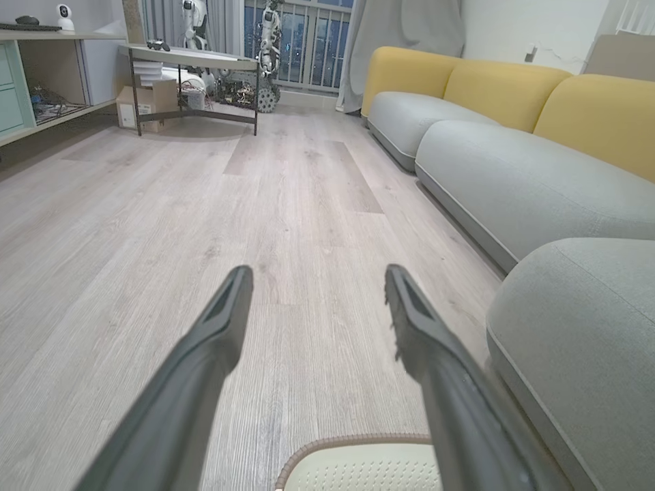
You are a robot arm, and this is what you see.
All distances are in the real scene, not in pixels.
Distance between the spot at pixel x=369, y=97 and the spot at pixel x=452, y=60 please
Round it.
About 0.7 m.

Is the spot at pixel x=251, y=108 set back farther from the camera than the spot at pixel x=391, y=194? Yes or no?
Yes.

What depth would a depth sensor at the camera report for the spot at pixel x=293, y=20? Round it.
About 3.2 m.

